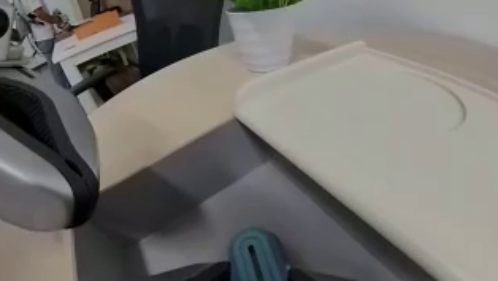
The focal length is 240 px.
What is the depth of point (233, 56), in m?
0.46
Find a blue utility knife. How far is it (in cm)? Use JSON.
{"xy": [257, 261], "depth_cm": 12.5}
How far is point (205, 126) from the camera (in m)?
0.28
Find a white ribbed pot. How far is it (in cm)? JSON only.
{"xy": [265, 35], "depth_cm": 32.4}
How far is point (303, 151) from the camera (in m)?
0.12
